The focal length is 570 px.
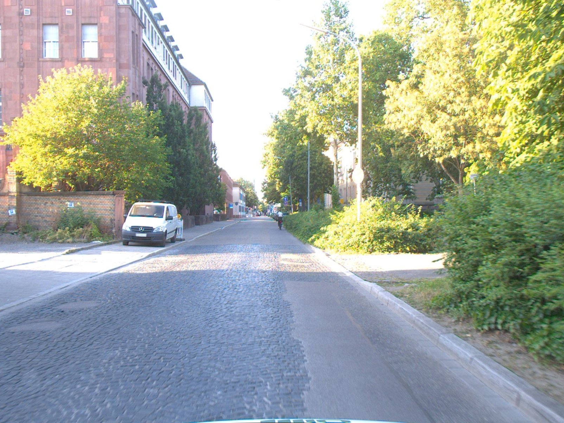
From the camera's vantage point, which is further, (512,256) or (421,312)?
(421,312)

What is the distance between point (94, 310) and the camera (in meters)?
8.68

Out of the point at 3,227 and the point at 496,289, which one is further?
the point at 3,227

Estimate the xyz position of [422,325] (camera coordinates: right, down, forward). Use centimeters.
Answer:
(187, 144, 759)

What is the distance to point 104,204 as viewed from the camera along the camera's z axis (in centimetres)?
2743

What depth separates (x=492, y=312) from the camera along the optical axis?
7035mm

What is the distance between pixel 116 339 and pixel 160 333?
0.52 meters

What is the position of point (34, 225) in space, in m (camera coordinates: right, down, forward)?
(-11.93, 0.64, 27.33)

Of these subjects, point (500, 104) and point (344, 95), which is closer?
point (500, 104)

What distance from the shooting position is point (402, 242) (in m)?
20.7

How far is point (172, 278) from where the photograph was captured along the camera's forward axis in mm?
12509

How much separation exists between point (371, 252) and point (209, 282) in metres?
8.98

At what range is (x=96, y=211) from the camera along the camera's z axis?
1059 inches

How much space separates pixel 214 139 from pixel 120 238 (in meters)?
43.7

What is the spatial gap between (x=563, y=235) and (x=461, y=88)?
899 inches

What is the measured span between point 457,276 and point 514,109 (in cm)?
513

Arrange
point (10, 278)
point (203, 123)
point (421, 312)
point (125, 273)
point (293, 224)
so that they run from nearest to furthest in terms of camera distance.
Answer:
point (421, 312), point (10, 278), point (125, 273), point (293, 224), point (203, 123)

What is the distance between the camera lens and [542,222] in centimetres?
602

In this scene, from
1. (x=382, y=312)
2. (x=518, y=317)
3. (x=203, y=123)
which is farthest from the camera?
(x=203, y=123)

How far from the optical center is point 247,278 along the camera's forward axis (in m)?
12.5

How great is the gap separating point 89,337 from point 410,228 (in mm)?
16065

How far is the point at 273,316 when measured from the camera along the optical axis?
26.5 ft

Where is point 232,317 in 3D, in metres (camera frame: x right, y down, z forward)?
(-0.68, 1.40, 7.85)
